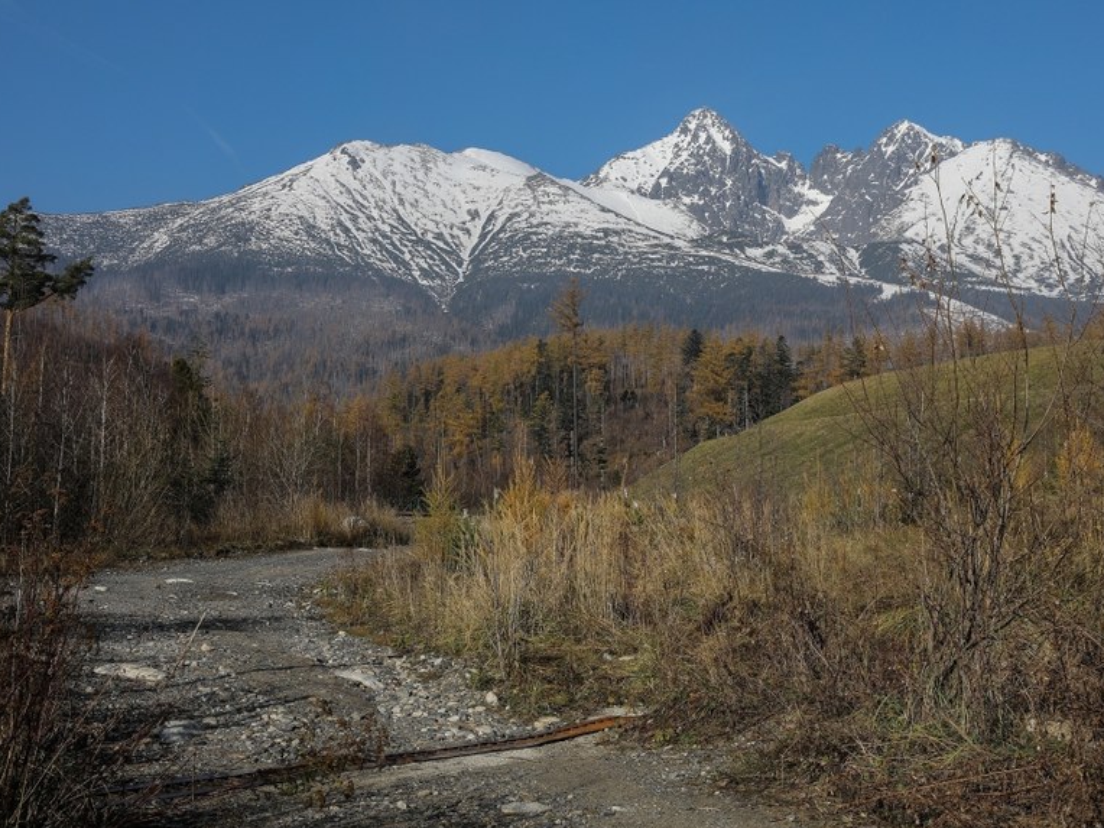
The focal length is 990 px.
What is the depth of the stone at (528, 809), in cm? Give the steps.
Opposite edges: (499, 808), (549, 808)
True size ≈ 22.9 cm
Apparent size = 549 - 499 = 50 px
Distance from the camera = focal length · true size / apparent size = 990 · 22.9 / 50 = 453.4 cm
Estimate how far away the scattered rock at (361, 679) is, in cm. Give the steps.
Opposite edges: (335, 669), (383, 688)
True size ≈ 39.5 cm
Apparent size = √((383 - 335)² + (688 - 669)²) = 52 px
Distance from the camera = focal length · true size / apparent size = 990 · 39.5 / 52 = 752.0 cm
